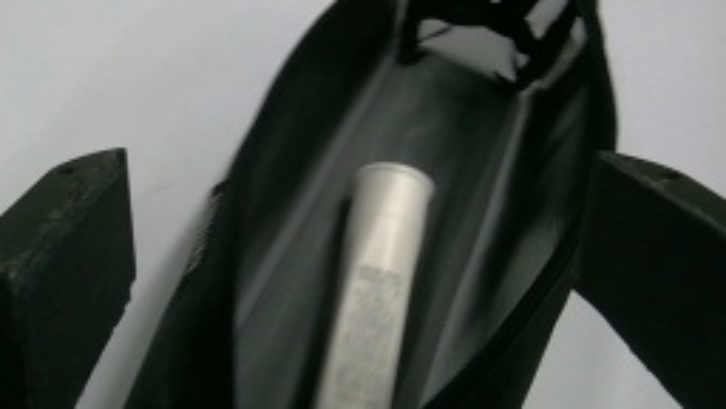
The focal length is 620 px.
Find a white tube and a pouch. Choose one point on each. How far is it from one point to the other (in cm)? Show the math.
White tube: at (370, 316), depth ≈ 19.1 cm
Pouch: at (412, 274), depth ≈ 20.4 cm
Difference in the image plane ≈ 1.9 cm
Depth difference = 20.4 - 19.1 = 1.3 cm
Straight-line distance = √(difference in the image plane² + depth difference²) = √(1.9² + 1.3²) = 2.3 cm
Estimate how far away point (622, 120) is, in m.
0.256
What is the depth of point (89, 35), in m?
0.254
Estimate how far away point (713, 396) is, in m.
0.071
